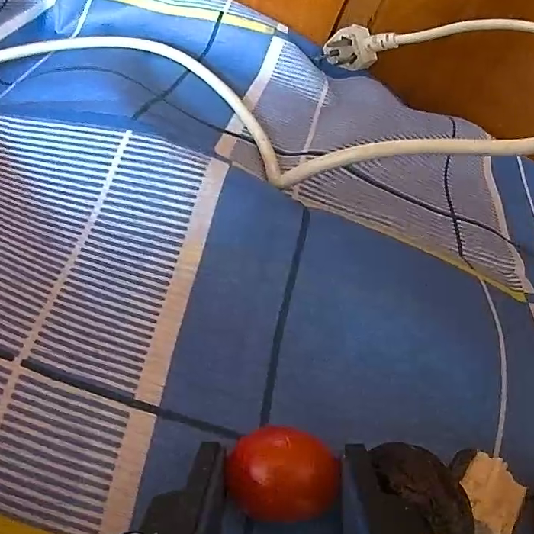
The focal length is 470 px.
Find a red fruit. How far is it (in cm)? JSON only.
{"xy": [281, 474], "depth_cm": 11.5}
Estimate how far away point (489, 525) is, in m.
0.123
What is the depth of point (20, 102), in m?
0.175
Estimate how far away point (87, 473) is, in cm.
11.6
